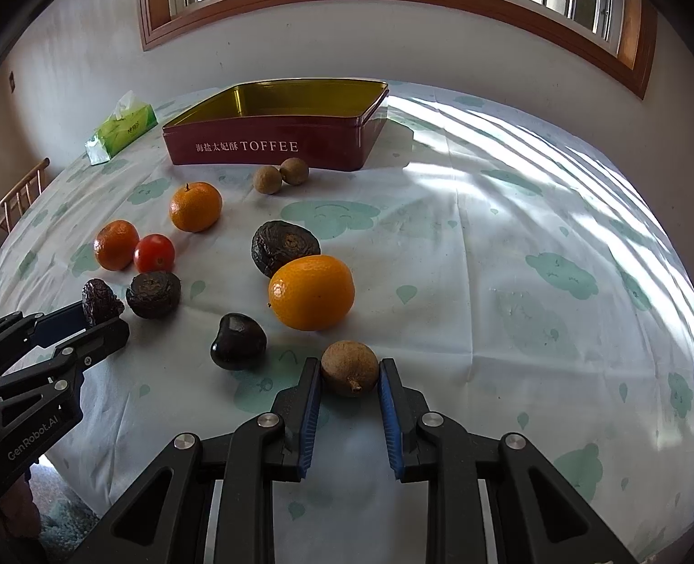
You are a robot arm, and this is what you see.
- the dark plum @ [237, 340] z distance from camera: 12 cm
- depth of the surface at [460, 173]: 24 cm
- measured depth of the small brown longan @ [349, 368]: 11 cm
- lens-to-surface at [212, 417] distance: 11 cm
- camera-nearest of the surface at [478, 442] and the surface at [291, 91]: the surface at [478, 442]
- direct distance the small brown longan @ [349, 368]–the dark plum @ [237, 340]: 5 cm
